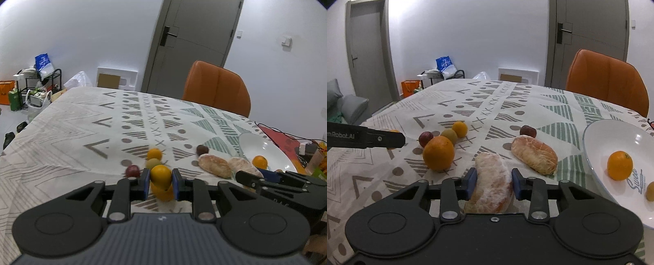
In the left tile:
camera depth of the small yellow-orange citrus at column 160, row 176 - 5.3 inches.
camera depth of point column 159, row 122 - 13.9 inches.
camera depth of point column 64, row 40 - 46.7 inches.
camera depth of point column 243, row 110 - 32.6 inches.
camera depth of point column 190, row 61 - 61.4 inches.
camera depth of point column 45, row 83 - 51.3 inches.
